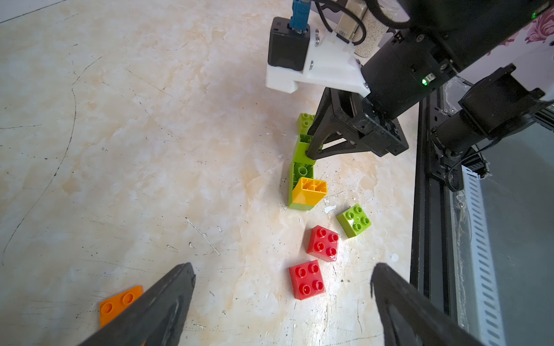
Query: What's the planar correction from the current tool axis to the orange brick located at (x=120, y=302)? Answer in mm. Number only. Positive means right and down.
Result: -147, +99
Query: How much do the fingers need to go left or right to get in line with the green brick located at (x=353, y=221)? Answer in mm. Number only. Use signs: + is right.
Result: +101
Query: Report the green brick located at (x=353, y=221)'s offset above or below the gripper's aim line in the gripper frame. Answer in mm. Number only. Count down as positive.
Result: +94
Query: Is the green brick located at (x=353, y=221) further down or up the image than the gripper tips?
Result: up
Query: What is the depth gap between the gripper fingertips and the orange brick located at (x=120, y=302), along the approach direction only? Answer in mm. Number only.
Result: 44
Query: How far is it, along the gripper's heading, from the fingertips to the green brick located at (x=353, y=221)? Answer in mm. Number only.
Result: 140
